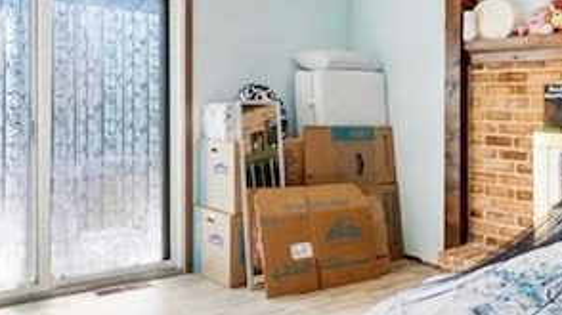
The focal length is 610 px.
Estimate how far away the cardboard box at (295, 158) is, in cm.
460.5
